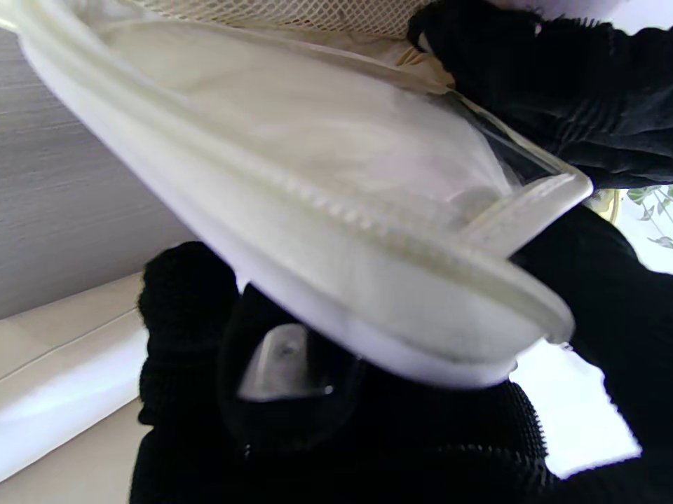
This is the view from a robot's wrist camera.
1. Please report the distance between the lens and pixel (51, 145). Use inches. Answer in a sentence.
In this image, the depth of pixel (51, 145) is roughly 8.7 in.
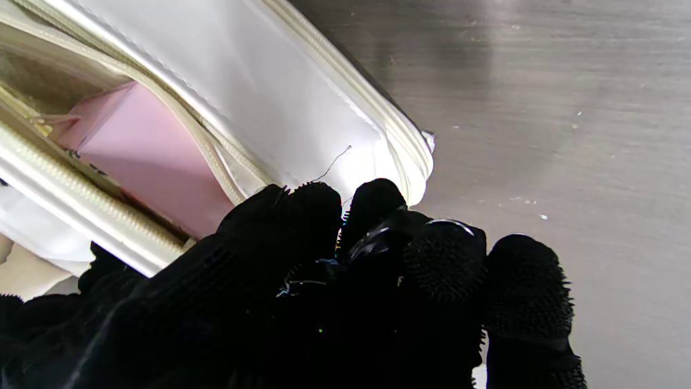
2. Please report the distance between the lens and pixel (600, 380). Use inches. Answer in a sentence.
In this image, the depth of pixel (600, 380) is roughly 14.2 in.
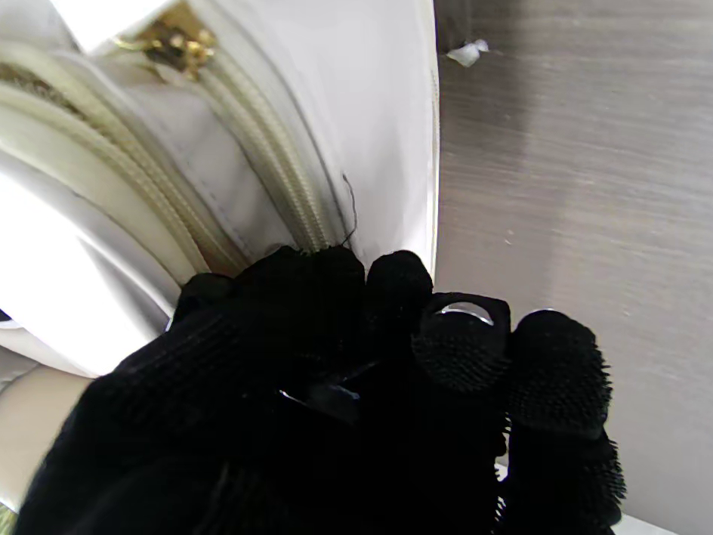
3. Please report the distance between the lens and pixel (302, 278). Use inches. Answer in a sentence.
In this image, the depth of pixel (302, 278) is roughly 4.4 in.
